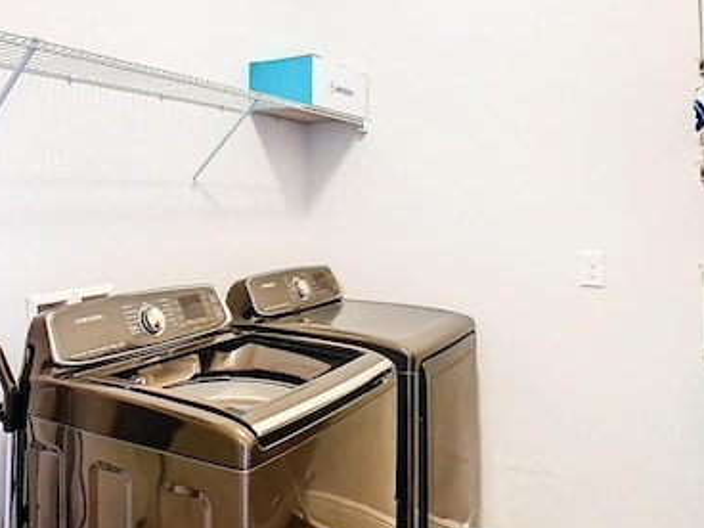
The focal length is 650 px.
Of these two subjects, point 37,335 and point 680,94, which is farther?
point 680,94

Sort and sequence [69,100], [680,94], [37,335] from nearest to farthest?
[37,335], [69,100], [680,94]

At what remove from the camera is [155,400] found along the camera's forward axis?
3.91 ft

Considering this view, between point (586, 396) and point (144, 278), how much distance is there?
4.83ft

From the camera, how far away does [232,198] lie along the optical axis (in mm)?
2260

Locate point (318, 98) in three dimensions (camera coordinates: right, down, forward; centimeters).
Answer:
(-12, -57, 219)

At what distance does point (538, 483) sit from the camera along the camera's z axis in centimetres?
233

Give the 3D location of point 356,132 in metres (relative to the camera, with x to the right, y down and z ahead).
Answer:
(0.02, -0.52, 2.54)

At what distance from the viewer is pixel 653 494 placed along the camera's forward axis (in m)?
2.19

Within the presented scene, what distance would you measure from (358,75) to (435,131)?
36 centimetres

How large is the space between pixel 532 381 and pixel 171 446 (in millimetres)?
1483

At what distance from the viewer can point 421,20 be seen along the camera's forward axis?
2.39 m

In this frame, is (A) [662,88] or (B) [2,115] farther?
(A) [662,88]

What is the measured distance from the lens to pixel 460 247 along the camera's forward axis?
2.38 meters

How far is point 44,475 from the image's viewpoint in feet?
4.38

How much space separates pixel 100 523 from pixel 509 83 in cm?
182

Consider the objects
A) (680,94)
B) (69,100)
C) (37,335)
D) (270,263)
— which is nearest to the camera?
(37,335)

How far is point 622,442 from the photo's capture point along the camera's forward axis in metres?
2.21

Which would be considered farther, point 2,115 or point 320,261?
point 320,261

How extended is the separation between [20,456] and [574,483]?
172cm

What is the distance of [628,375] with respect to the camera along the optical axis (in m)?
2.17

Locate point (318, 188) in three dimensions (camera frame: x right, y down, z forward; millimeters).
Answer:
(-140, -315, 2644)

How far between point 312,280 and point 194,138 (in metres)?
0.64
